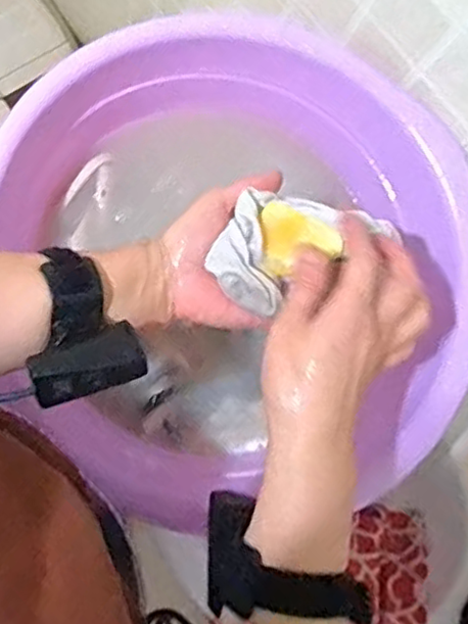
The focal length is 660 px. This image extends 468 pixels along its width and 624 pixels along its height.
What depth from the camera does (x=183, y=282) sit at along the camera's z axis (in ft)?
1.555

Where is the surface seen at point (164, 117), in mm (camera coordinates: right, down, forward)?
(-72, -202, 656)

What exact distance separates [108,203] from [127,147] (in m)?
0.063

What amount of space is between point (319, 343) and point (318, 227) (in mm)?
104

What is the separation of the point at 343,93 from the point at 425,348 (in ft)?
0.768

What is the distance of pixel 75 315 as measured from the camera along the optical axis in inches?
16.67

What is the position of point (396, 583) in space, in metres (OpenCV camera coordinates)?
(0.147, 0.248, 0.742)

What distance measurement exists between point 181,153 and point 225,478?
303mm

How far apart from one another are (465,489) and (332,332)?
15.04 inches

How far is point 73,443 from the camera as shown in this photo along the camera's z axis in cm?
57.1

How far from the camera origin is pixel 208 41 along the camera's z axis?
57.1 centimetres

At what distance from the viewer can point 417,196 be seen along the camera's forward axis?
61.9 cm

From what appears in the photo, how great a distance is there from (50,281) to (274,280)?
156mm

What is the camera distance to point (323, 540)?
0.422 m

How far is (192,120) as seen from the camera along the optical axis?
25.81 inches

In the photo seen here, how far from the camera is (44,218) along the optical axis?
0.622 m

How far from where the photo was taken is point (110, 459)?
57.3cm

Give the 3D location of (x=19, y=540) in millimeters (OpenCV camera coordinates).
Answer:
(-104, 106, 332)
